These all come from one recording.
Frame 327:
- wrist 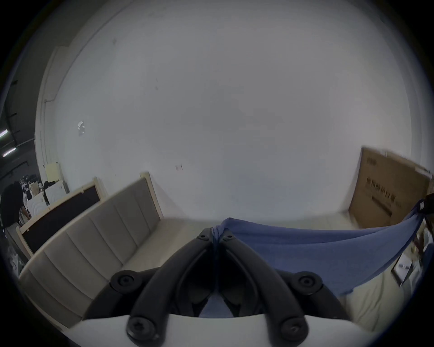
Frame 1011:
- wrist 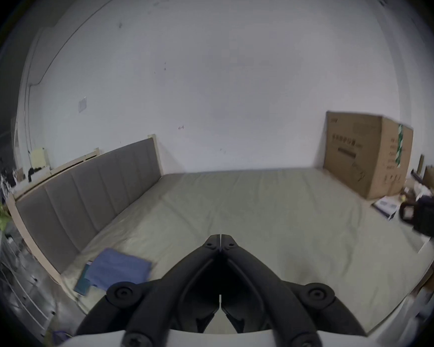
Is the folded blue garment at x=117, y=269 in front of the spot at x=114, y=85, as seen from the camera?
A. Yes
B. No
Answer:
A
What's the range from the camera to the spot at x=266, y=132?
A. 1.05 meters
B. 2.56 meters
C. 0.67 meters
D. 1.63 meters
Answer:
A
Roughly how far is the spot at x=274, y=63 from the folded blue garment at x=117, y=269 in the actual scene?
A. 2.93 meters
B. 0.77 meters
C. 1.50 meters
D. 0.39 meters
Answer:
C
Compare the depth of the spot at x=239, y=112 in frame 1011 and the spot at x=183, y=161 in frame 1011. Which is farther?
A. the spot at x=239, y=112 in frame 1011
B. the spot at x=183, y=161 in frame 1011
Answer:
B
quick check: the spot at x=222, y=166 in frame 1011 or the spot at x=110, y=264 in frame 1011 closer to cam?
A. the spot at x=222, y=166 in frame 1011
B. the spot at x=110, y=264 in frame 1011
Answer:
B
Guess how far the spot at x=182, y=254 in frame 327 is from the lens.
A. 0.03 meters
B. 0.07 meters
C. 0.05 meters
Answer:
B
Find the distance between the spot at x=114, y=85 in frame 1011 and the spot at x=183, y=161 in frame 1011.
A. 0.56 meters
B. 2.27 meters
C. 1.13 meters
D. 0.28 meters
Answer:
C
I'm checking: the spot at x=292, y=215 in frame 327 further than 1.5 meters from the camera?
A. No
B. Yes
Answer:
A
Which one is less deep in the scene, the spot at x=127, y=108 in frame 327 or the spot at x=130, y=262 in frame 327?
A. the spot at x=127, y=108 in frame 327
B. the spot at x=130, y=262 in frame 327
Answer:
B
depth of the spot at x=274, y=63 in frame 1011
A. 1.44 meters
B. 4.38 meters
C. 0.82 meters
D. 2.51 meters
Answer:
C
